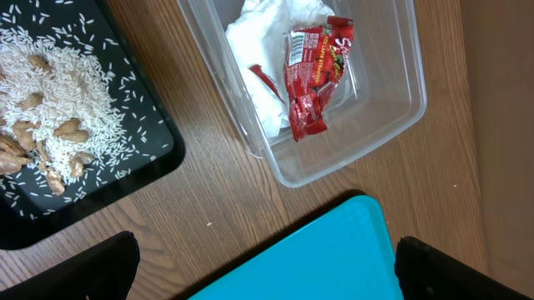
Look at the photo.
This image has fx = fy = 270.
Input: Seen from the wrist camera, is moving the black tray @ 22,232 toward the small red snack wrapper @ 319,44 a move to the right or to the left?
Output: right
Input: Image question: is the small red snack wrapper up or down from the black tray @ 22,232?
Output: up
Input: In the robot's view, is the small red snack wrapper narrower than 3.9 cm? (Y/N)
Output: N.
